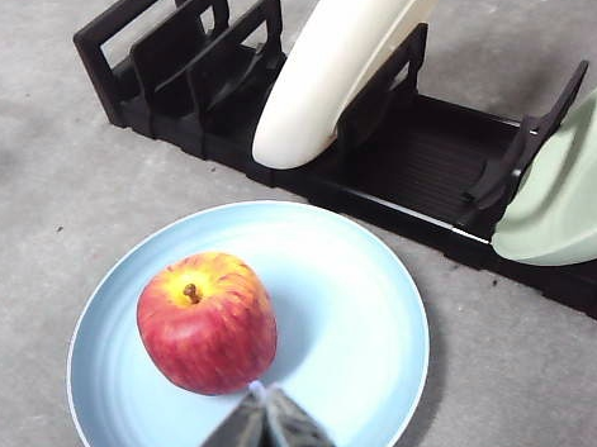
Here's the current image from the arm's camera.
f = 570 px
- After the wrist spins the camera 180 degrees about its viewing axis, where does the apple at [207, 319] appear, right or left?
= right
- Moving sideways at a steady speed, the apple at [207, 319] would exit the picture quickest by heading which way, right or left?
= left
